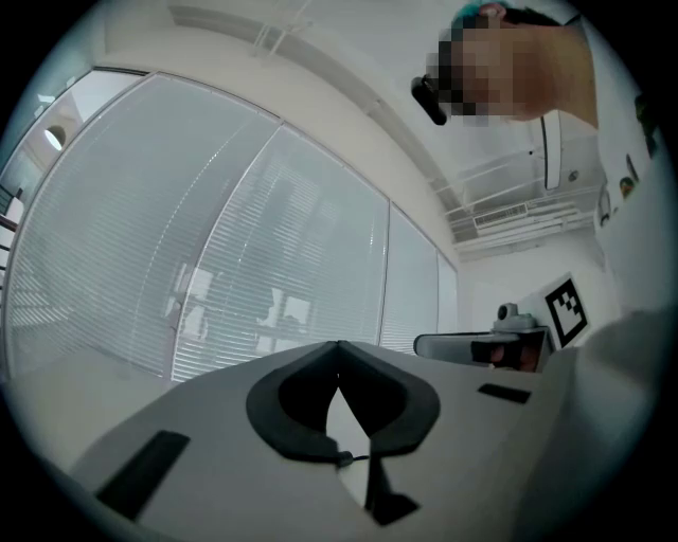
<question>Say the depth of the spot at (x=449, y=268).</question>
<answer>Approximately 239.5 cm.</answer>
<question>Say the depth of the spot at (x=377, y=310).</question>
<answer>Approximately 112.6 cm.</answer>
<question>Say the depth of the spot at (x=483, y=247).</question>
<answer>Approximately 234.8 cm.</answer>
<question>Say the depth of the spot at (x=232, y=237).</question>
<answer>Approximately 63.1 cm.</answer>
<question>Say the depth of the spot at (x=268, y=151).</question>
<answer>Approximately 78.2 cm.</answer>
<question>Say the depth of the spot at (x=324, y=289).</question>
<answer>Approximately 88.6 cm.</answer>
